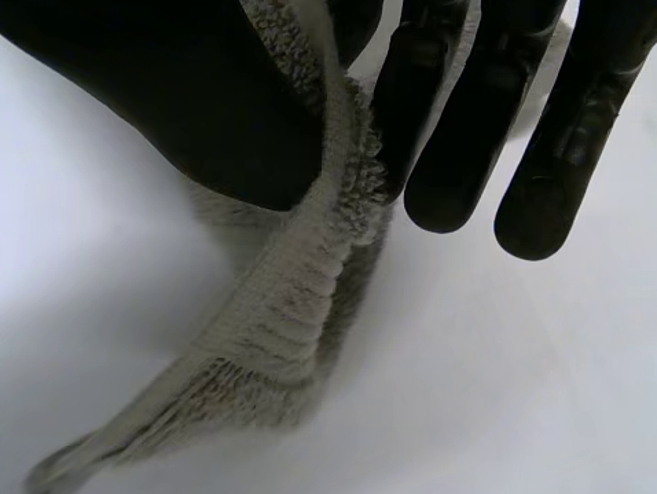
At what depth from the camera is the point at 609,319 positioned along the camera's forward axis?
291mm

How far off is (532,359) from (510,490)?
62mm

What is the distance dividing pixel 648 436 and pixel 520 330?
0.096 meters

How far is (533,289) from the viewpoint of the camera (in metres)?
0.275

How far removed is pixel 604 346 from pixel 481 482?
4.18 inches

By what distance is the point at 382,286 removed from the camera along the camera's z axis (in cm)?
24.8

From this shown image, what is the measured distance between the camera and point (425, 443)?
23.4 centimetres

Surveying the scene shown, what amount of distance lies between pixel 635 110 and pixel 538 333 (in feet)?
0.818

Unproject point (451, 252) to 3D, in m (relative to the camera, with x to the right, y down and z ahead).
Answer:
(0.061, 0.003, 0.264)

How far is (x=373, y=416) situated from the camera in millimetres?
230

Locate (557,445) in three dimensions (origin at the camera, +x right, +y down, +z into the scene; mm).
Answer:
(111, 96, 257)

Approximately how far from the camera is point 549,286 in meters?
0.280

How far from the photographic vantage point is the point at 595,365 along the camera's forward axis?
27.8 cm

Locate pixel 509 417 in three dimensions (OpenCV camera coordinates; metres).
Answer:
(0.085, 0.081, 0.251)

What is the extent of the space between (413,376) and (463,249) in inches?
2.69

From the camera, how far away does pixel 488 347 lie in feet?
0.843

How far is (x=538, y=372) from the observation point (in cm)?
26.4
